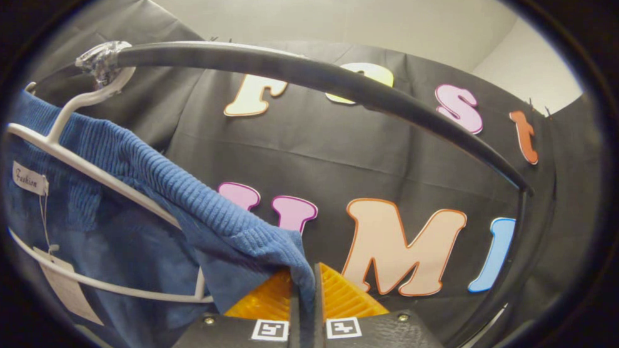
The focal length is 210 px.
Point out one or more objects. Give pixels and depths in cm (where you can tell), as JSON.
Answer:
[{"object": "rail", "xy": [308, 77]}, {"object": "neck label", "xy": [29, 178]}, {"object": "sweater", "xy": [182, 190], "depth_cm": 10.1}]

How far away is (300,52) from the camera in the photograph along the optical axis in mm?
729

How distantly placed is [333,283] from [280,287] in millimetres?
33

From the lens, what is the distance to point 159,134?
57.9 cm

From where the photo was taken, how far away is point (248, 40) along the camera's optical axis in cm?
90.9

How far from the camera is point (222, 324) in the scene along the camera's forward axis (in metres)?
0.053

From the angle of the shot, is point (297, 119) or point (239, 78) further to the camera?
point (239, 78)

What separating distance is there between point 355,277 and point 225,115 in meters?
0.705

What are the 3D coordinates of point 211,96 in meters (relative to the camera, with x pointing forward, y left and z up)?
(0.696, 0.403, 0.369)

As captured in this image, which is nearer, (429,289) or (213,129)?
(429,289)

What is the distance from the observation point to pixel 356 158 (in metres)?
0.516

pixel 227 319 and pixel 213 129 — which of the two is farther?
pixel 213 129

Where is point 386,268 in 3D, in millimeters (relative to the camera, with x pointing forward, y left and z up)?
(417, -193, -265)

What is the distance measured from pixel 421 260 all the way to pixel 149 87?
1.123m

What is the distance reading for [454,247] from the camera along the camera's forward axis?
408 millimetres

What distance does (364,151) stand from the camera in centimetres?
52.0

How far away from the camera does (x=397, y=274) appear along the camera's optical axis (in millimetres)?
412

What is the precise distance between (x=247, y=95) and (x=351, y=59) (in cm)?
44.2
